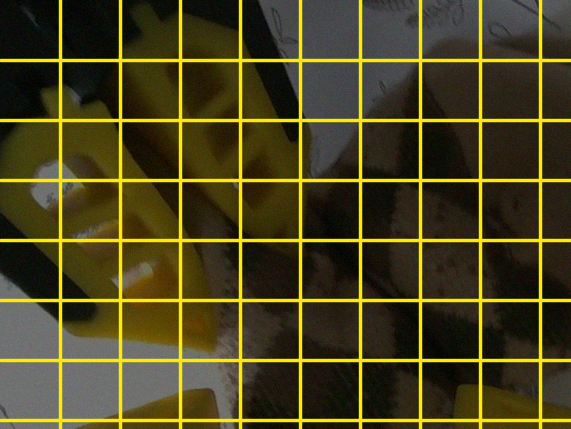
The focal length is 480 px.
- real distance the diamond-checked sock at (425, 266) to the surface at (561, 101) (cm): 4.3
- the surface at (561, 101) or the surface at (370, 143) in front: surface at (561, 101)
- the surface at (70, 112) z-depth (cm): 7.2
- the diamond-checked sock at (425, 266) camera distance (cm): 10.2
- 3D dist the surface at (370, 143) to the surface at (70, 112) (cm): 6.7
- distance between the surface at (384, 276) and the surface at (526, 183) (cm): 3.7
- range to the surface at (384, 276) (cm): 10.8
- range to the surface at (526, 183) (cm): 9.6
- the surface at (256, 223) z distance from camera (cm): 10.0
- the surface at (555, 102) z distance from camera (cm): 9.0
